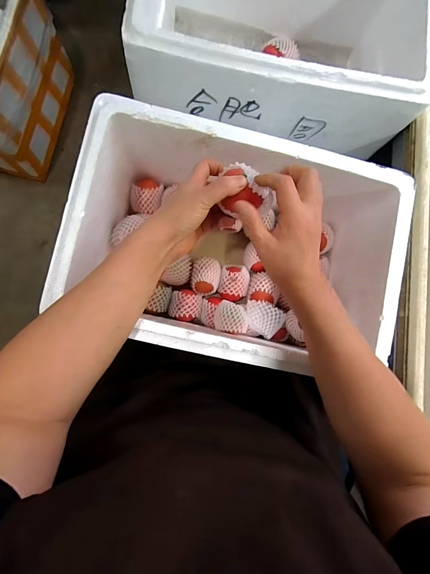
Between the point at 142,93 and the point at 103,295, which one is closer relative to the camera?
the point at 103,295

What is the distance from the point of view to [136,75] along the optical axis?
17.15 inches

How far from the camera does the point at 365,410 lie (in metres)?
0.299

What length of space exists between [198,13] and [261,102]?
12.67 inches

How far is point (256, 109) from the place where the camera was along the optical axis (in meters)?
0.465

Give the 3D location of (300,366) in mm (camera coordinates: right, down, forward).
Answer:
(105, 97, 356)

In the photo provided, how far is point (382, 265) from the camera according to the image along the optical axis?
0.392 m

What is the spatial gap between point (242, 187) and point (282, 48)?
0.450 meters

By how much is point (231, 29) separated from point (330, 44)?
215 millimetres

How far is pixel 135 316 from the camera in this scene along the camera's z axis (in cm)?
32.6

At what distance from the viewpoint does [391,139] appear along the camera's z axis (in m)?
0.511

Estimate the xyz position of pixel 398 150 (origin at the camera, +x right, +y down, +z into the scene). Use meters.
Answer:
(0.317, -0.235, 0.500)

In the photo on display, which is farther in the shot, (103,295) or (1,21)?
(1,21)

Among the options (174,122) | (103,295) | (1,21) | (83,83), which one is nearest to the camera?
(103,295)

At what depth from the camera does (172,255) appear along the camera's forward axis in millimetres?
346

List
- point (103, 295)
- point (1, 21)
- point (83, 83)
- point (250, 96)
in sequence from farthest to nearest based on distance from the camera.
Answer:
1. point (83, 83)
2. point (1, 21)
3. point (250, 96)
4. point (103, 295)

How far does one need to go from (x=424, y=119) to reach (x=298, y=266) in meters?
0.359

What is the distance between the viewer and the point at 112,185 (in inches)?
16.98

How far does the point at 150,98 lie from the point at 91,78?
3.537 feet

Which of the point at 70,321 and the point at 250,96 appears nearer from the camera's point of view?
the point at 70,321

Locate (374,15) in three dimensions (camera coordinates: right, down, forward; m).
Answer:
(0.304, -0.518, 0.553)

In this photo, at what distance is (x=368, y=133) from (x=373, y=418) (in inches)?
17.45

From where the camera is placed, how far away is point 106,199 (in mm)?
419
